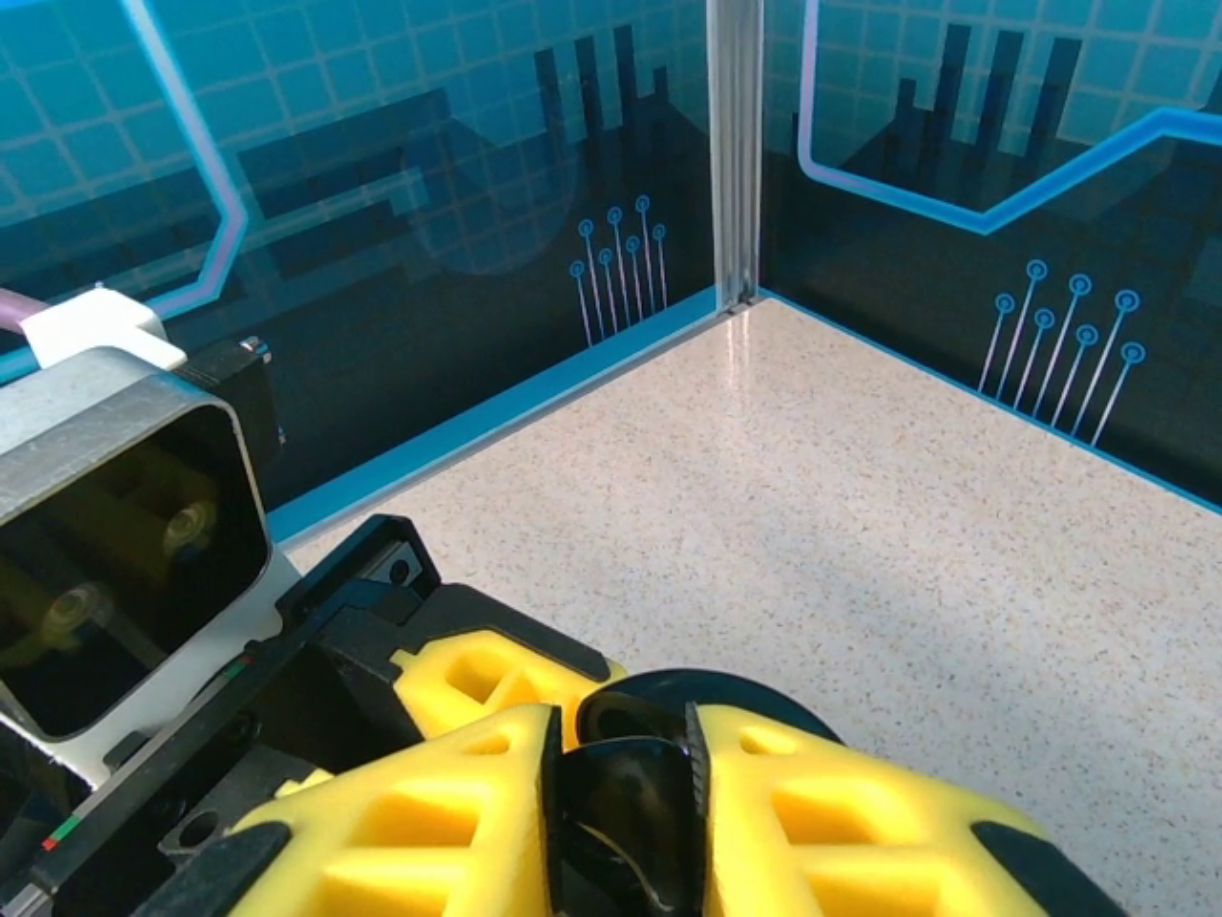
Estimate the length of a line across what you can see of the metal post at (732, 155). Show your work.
Real span ~ 5.5 cm
Edge pixels: (711, 155), (760, 155)
Apparent span = 760 - 711 = 49 px
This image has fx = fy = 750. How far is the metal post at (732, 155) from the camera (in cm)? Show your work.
Depth = focal length * real span / apparent span = 750 * 5.5 / 49 = 84.2 cm
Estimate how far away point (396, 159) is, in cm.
62.1
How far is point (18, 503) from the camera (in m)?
0.085
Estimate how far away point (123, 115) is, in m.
0.497
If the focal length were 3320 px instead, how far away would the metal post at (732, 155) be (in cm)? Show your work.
Depth = focal length * real span / apparent span = 3320 * 5.5 / 49 = 372.7 cm
